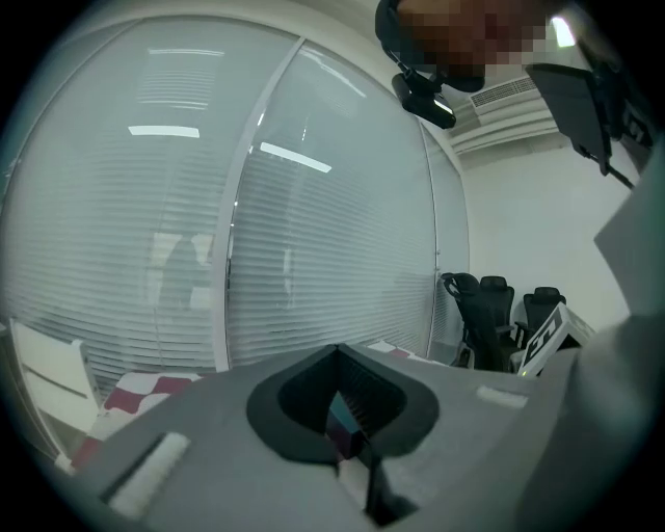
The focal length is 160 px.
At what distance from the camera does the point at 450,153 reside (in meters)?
1.311

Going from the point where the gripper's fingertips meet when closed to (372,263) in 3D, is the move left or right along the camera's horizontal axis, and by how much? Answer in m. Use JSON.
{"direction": "right", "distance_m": 0.131}

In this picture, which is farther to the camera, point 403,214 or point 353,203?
point 403,214

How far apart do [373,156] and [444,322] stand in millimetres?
1182

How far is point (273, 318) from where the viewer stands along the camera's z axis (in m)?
0.370

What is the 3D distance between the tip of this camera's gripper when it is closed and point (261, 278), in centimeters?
30.8

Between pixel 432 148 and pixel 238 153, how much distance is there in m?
1.450

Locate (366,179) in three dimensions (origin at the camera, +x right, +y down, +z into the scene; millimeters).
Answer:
(122, -336, 550)

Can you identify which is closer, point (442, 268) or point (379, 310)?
point (379, 310)

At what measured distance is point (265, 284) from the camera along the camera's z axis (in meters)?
0.362

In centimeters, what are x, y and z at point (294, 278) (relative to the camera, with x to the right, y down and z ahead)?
(-10.5, 3.2, 40.3)

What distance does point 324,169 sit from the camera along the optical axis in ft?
1.480

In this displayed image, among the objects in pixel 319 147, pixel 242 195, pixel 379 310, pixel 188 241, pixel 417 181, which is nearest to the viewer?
pixel 188 241

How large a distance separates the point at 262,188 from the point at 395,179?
596 millimetres

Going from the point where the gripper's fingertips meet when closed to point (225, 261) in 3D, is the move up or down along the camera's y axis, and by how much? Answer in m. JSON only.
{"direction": "up", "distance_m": 0.065}

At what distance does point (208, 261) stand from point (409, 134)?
1.255 metres

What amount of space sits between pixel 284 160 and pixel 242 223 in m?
0.217

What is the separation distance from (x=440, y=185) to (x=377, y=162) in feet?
2.455

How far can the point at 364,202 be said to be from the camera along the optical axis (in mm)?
540

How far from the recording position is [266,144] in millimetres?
350

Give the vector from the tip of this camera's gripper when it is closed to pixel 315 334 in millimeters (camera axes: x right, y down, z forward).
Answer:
(-64, 143, 323)

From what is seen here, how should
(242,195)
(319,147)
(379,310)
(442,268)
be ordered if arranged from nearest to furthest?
1. (242,195)
2. (319,147)
3. (379,310)
4. (442,268)

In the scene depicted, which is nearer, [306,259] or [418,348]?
[306,259]

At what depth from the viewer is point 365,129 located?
56.0cm

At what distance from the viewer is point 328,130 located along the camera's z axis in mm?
459

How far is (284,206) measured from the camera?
15.18 inches

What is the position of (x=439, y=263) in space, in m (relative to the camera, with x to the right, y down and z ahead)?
(0.671, -0.021, 0.899)
